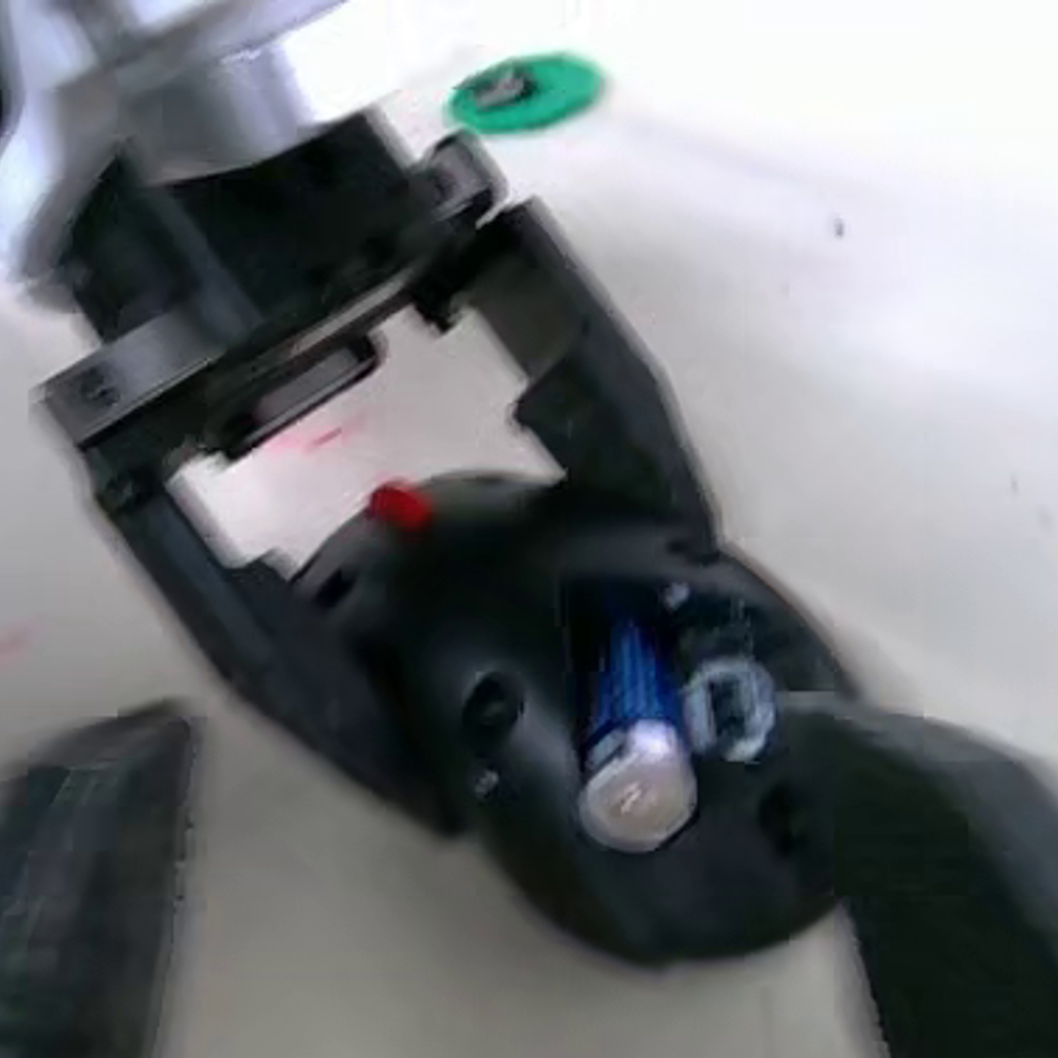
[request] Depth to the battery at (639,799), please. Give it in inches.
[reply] Around 5.8 inches
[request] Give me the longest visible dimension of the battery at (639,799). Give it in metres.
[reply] Around 0.034 metres
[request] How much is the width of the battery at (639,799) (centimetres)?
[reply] Around 1.3 centimetres
